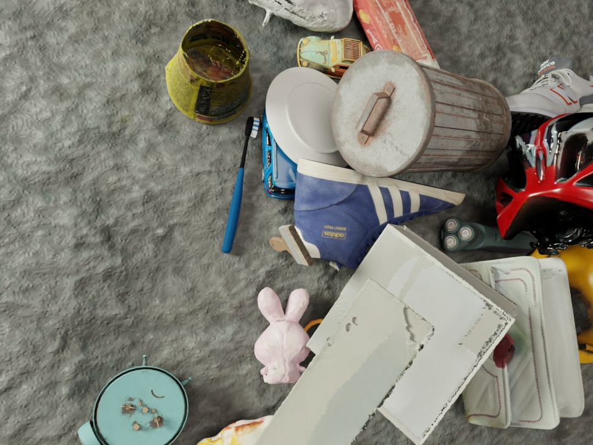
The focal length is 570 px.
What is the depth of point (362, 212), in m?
0.641
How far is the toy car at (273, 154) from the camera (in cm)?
68.1
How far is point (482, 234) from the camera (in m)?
0.738
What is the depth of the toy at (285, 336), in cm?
64.9
